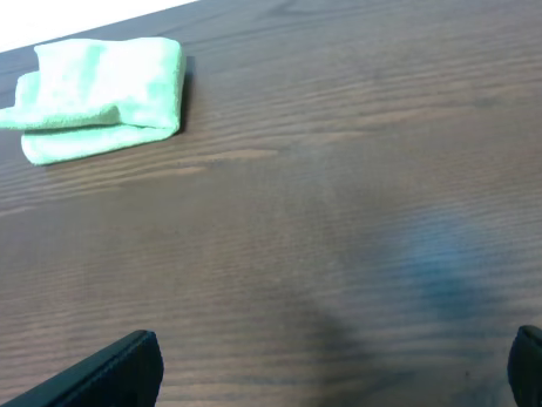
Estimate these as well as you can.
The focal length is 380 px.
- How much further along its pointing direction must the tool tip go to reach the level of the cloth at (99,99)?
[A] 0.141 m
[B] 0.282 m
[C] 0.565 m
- [B]
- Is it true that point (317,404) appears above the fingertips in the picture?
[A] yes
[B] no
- [B]
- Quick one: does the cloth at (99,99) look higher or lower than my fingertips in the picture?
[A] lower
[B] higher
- [B]
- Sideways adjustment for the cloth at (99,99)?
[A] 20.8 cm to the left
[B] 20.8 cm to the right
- [A]
